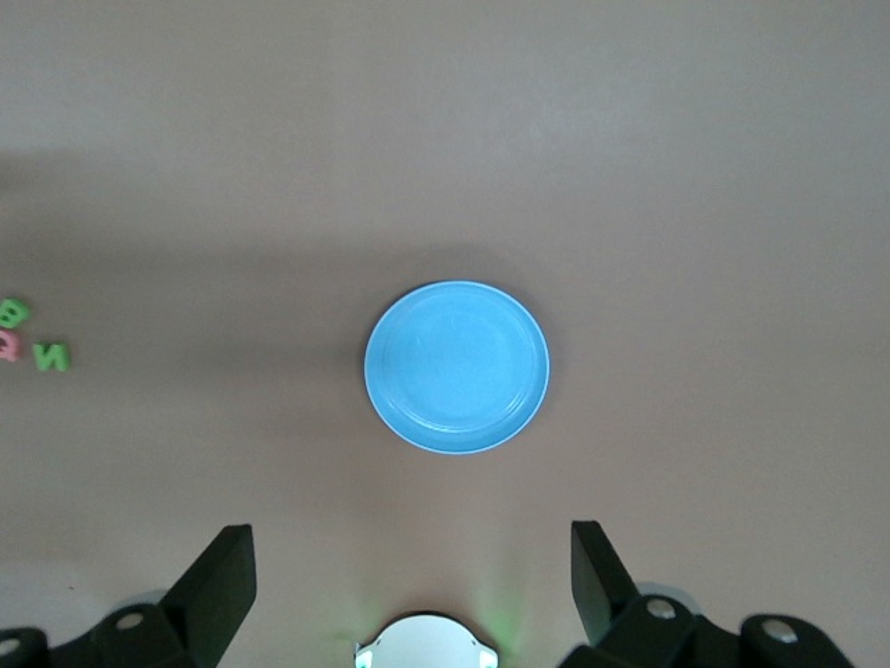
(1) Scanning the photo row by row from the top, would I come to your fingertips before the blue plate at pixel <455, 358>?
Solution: No.
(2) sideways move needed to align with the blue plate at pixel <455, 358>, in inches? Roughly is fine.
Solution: 1 inch to the right.
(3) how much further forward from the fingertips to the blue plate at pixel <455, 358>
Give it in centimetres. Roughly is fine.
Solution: 43 centimetres.
